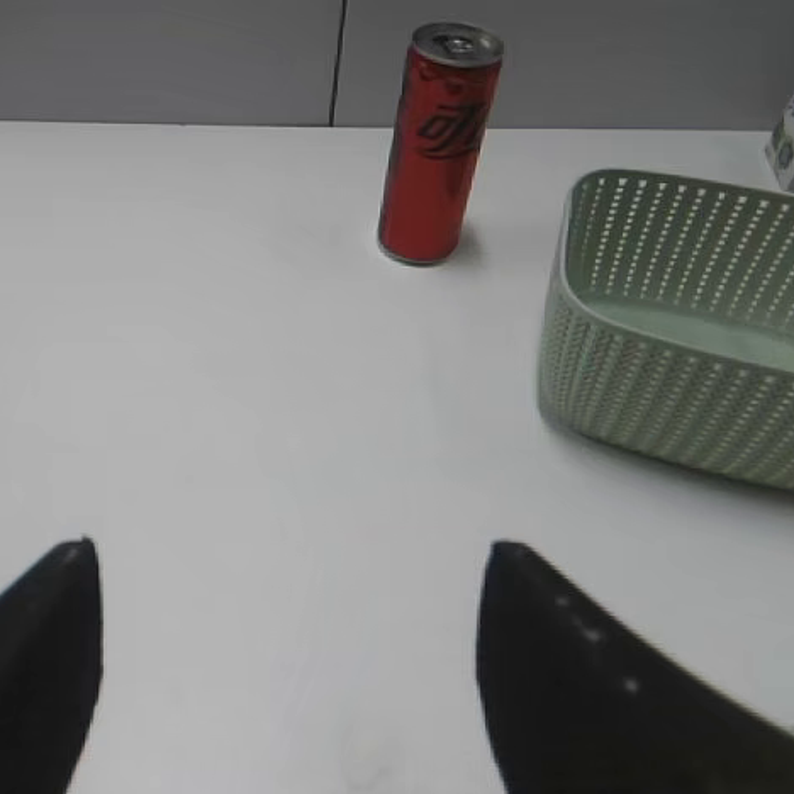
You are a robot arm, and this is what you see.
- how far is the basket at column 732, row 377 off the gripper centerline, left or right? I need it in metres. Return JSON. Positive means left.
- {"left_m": -0.185}
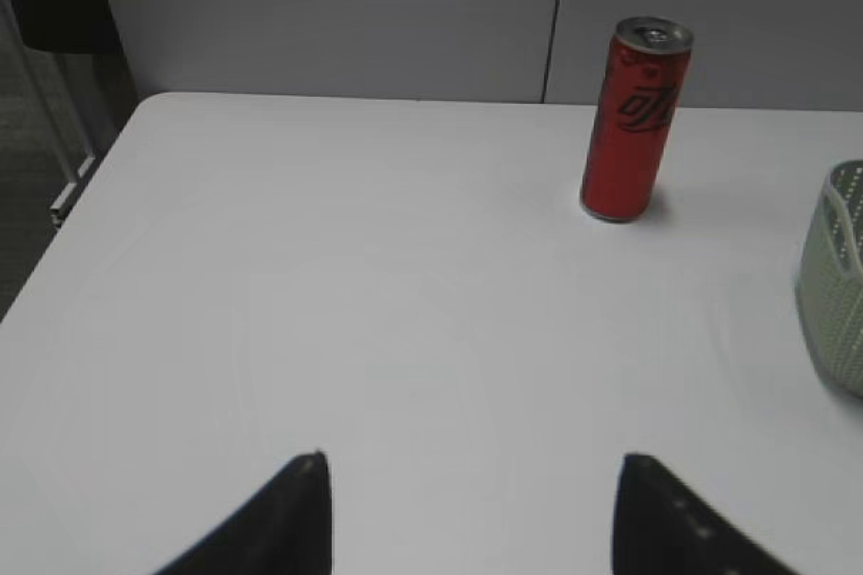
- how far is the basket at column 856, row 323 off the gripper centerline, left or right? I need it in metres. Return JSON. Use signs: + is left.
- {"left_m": -0.205}
